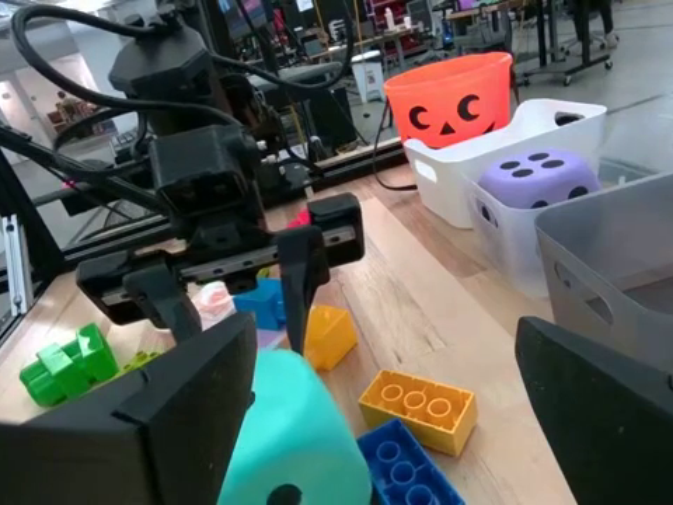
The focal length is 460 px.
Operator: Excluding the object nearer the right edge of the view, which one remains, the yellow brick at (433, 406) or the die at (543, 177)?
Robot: the yellow brick
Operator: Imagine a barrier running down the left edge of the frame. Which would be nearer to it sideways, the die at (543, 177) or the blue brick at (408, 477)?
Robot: the blue brick
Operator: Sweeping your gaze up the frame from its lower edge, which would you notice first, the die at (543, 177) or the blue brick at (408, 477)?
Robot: the blue brick
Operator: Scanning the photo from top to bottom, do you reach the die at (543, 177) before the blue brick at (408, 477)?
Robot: yes
